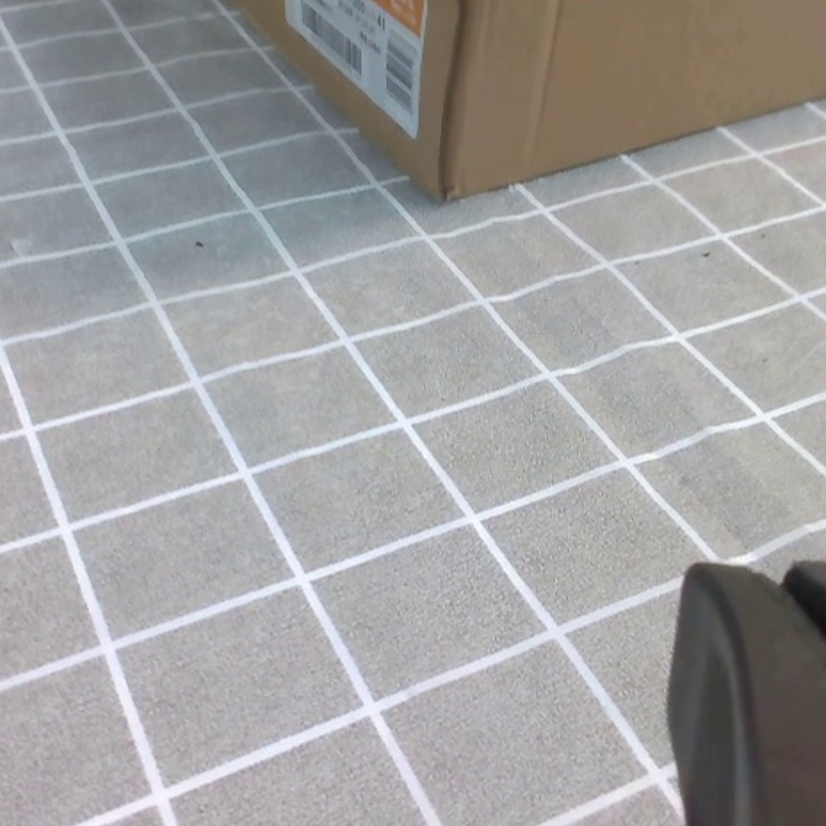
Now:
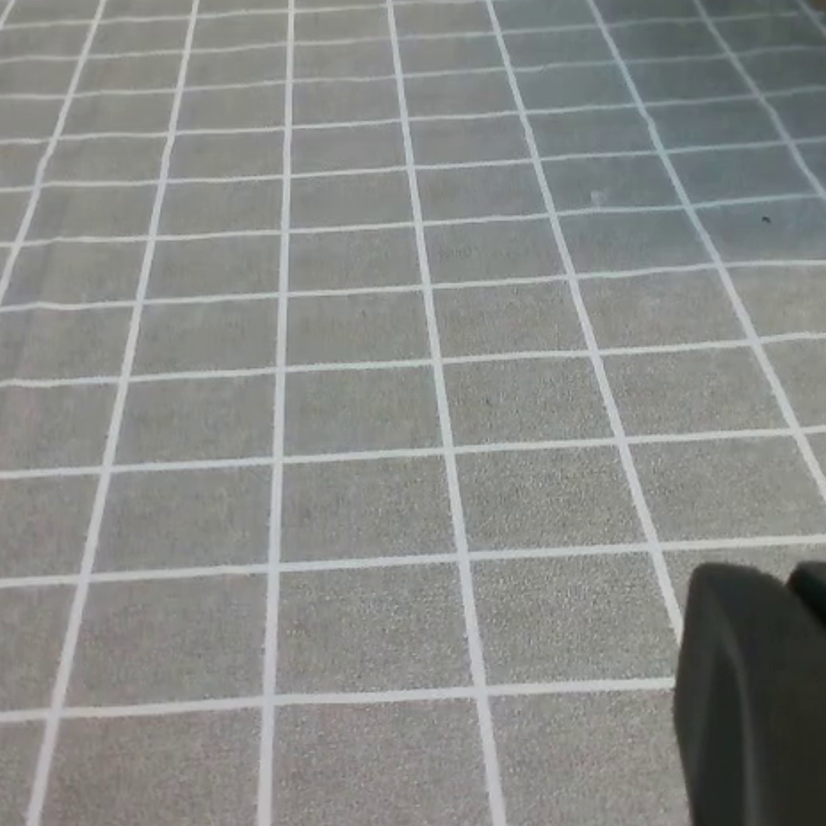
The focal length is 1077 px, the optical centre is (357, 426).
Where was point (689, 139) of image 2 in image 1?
[115, 166]
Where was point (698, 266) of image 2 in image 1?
[134, 308]
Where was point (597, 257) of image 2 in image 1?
[24, 315]
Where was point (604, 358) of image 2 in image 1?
[41, 434]
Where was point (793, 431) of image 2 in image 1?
[242, 474]
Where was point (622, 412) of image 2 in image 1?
[64, 494]
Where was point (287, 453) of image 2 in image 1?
out of view
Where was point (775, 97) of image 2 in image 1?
[197, 108]
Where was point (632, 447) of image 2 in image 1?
[78, 534]
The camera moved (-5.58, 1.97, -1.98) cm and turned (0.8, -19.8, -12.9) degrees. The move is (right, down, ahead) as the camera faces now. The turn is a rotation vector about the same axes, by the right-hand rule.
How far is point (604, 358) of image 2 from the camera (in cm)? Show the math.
Same point in image 1: (41, 434)
Lens distortion: small
With the camera's turn undone = (41, 434) rotated by (-0.8, 19.8, 12.9) degrees = (423, 422)
Parallax in x = 423 − 604 = -181 px
Pixels from centre = 423 − 357 = 66 px
Depth = (focal length × move right − pixels from centre × move ahead) ÷ parallax = (1077 × (-5.58) − 66 × (-1.98)) ÷ (-181) = (-6009.66 − (-130.68)) ÷ (-181) = -5878.98 ÷ (-181) = 32.5 cm
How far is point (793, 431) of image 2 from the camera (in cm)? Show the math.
Same point in image 1: (242, 474)
Lens distortion: small
With the camera's turn undone = (242, 474) rotated by (-0.8, 19.8, 12.9) degrees = (607, 506)
Parallax in x = 607 − 793 = -186 px
Pixels from centre = 607 − 357 = 250 px
Depth = (focal length × move right − pixels from centre × move ahead) ÷ parallax = (1077 × (-5.58) − 250 × (-1.98)) ÷ (-186) = (-6009.66 − (-495)) ÷ (-186) = -5514.66 ÷ (-186) = 29.6 cm
